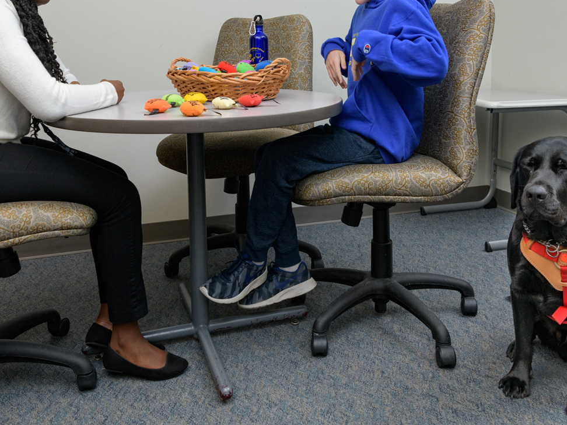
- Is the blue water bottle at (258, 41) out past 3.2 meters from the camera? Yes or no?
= No
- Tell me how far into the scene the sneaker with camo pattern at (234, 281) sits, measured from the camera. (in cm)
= 210.8
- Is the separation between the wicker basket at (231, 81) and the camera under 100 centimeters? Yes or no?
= No
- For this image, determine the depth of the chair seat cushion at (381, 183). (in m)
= 2.012
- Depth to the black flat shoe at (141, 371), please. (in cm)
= 196.0
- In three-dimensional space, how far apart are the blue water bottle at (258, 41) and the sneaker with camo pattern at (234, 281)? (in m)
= 0.852
